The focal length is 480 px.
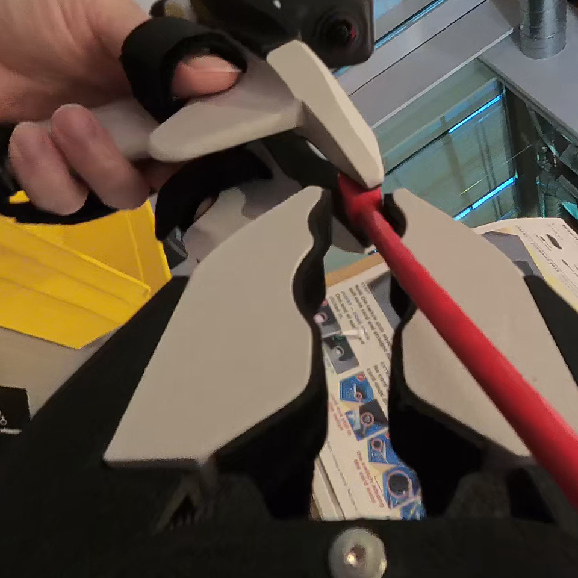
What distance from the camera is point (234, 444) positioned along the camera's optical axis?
0.232 feet

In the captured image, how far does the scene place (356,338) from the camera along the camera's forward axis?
0.484 meters

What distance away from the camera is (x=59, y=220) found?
0.202 m

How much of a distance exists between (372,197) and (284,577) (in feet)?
0.330

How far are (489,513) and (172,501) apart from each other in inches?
1.50

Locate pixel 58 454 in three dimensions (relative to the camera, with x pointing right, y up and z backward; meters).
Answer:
(-0.029, -0.021, -0.074)

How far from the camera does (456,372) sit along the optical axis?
0.245 ft

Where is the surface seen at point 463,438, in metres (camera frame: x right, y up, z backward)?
(0.025, -0.020, -0.067)

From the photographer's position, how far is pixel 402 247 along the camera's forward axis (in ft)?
0.329

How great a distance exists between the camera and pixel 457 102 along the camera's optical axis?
350.9 cm

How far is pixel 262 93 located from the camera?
14.9 cm

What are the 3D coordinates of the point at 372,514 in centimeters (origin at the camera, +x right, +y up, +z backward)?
(7.2, -17.2, -40.1)

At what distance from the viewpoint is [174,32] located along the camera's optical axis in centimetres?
14.8

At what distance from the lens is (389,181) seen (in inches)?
186.16
